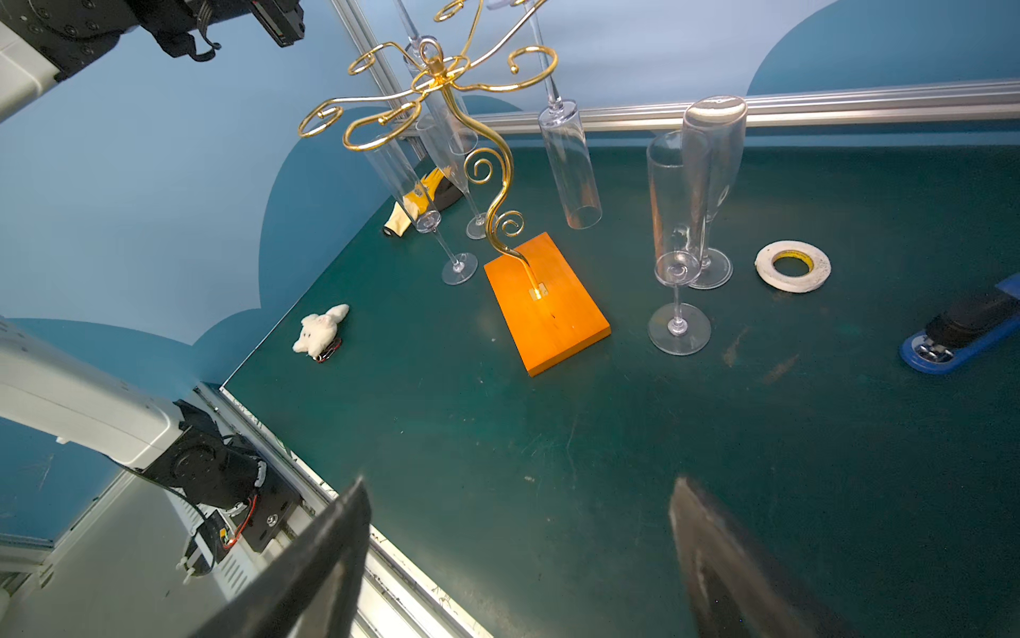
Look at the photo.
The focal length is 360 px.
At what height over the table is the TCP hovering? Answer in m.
I'd estimate 0.314 m.
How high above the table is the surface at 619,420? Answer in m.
It's 0.000 m up.
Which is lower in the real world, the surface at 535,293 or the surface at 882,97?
The surface at 535,293 is lower.
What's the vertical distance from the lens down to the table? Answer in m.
The camera is at 0.412 m.
